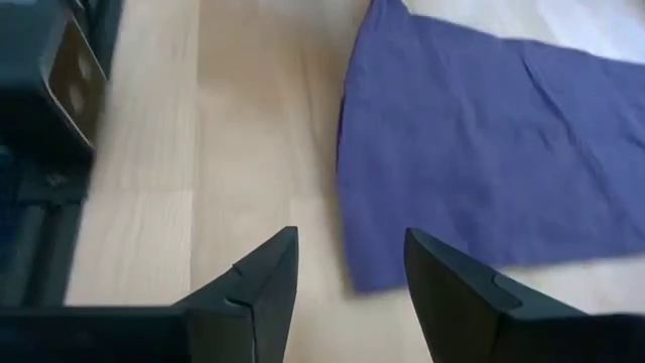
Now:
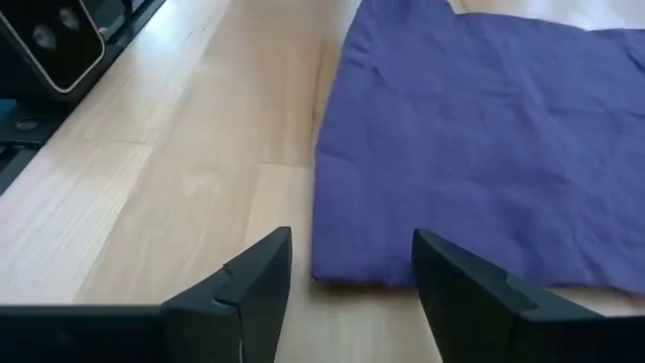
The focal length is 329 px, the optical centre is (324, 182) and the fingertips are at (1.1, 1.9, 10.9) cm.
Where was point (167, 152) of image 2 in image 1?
[208, 195]
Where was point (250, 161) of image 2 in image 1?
[279, 196]
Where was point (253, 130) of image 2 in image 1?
[272, 165]
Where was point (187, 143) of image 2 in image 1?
[221, 184]
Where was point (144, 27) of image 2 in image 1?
[117, 42]
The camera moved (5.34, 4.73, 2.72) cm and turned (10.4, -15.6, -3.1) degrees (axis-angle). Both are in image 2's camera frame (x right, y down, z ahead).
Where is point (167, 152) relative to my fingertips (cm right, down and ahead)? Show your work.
In image 1: (208, 195)
Lens distortion: small
With the camera's turn undone = (208, 195) rotated by (-10.4, 15.6, 3.1) degrees = (299, 250)
Parallax in x = 299 - 167 = 132 px
Pixels from centre = 299 - 324 = -25 px
Depth = (focal length * move right - pixels from centre * move ahead) / parallax = (329 * 5.34 - (-25) * 2.72) / 132 = (1756.86 - (-68)) / 132 = 1824.86 / 132 = 13.8 cm
Right of the camera = (x - centre x) * depth / focal length = (167 - 324) * 13.8 / 329 = -6.6 cm
Down from the camera = (y - centre y) * depth / focal length = (152 - 182) * 13.8 / 329 = -1.3 cm
Offset = (right, down, depth) - fingertips = (-6.6, -1.3, 13.8) - (1.1, 1.9, 10.9) = (-7.7, -3.2, 2.9) cm
Between the fingers? no
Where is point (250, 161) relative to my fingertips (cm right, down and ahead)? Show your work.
In image 1: (279, 196)
Lens distortion: small
With the camera's turn undone = (279, 196) rotated by (-10.4, 15.6, 3.1) degrees = (367, 257)
Parallax in x = 367 - 250 = 117 px
Pixels from centre = 367 - 324 = 43 px
Depth = (focal length * move right - pixels from centre * move ahead) / parallax = (329 * 5.34 - 43 * 2.72) / 117 = (1756.86 - 116.96) / 117 = 1639.9 / 117 = 14.0 cm
Right of the camera = (x - centre x) * depth / focal length = (250 - 324) * 14.0 / 329 = -3.1 cm
Down from the camera = (y - centre y) * depth / focal length = (161 - 182) * 14.0 / 329 = -0.9 cm
Offset = (right, down, depth) - fingertips = (-3.1, -0.9, 14.0) - (1.1, 1.9, 10.9) = (-4.2, -2.8, 3.1) cm
Between the fingers? no
